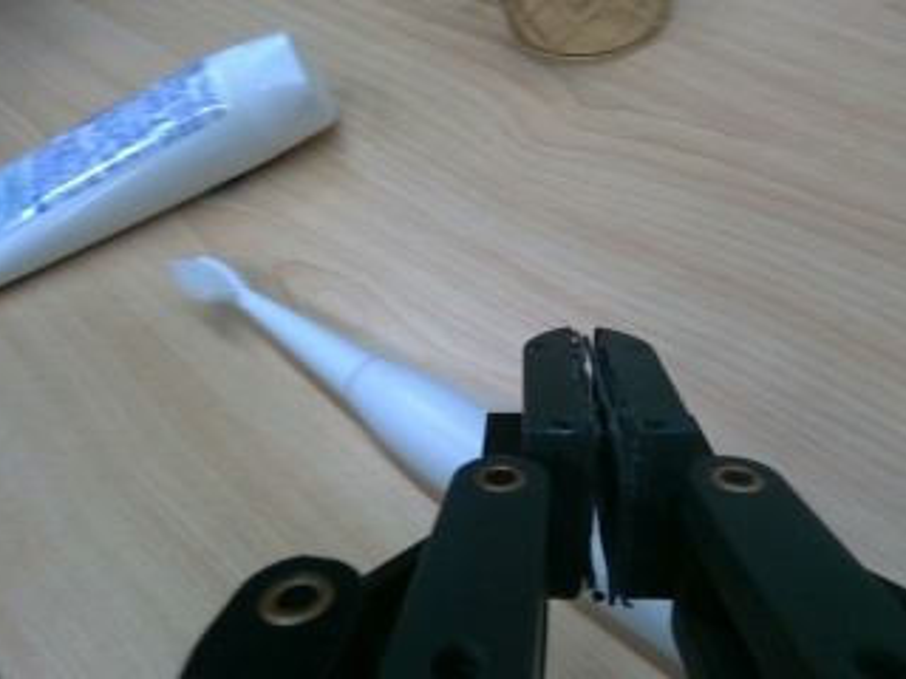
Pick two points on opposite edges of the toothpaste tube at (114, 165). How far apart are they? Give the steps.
Real size ≈ 3.8 cm
Edge pixels: (92, 120), (141, 219)
Size in pixels = √((141 - 92)² + (219 - 120)²) = 110 px
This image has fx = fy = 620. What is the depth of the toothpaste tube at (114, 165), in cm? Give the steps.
Distance = focal length × real size / size in pixels = 620 × 3.8 / 110 = 21.4 cm
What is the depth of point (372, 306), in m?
0.20
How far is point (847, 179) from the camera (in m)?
0.20
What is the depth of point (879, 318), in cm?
17.6
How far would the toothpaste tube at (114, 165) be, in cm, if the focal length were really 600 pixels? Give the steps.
Distance = focal length × real size / size in pixels = 600 × 3.8 / 110 = 20.7 cm
